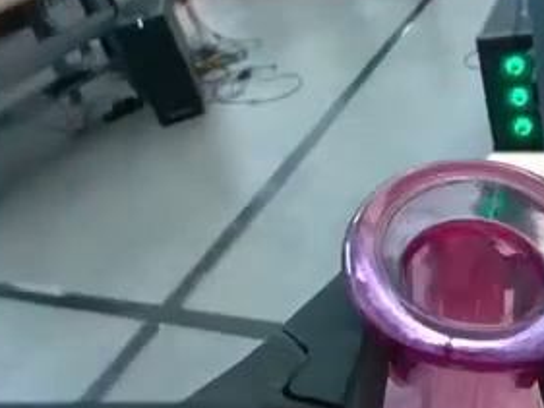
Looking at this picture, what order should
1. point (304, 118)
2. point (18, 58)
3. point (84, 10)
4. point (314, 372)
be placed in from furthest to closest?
point (84, 10), point (18, 58), point (304, 118), point (314, 372)

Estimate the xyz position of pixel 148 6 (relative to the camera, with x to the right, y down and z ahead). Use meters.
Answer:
(-0.645, -1.064, 3.536)

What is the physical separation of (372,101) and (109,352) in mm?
1645

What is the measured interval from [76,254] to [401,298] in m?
2.732

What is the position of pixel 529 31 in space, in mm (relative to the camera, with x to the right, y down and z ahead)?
(835, -565, 1911)

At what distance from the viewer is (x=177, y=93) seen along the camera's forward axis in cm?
350.7

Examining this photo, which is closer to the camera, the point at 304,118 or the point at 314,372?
the point at 314,372

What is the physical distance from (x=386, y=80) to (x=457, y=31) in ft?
2.140

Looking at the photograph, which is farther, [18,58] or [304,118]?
[18,58]

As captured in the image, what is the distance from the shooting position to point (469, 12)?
362.6 centimetres

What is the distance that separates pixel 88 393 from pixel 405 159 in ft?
4.507

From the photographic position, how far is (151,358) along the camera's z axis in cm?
202.2

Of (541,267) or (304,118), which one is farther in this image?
(304,118)

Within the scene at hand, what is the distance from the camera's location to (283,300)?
2.032 m

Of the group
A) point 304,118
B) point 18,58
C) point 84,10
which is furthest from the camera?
point 84,10

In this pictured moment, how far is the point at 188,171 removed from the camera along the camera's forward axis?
300.2 cm

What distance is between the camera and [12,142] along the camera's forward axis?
363.2 cm

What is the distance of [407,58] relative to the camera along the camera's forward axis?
334.0 centimetres

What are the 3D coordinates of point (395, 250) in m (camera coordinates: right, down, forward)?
(0.017, 0.006, 0.084)

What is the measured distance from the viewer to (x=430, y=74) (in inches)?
121.64

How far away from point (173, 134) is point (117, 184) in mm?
445

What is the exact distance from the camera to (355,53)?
3611 mm

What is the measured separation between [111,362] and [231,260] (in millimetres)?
500
